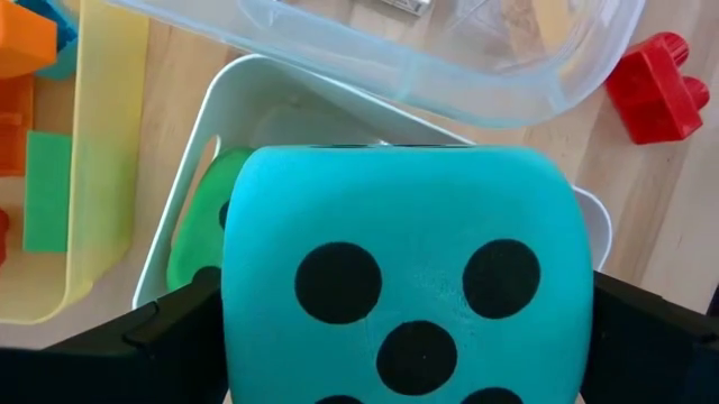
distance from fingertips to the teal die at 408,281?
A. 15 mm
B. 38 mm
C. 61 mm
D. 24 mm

B

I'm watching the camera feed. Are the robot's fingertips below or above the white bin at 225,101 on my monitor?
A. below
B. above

A

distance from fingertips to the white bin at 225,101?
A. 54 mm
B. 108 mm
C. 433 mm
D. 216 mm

B

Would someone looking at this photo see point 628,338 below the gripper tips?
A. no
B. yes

B

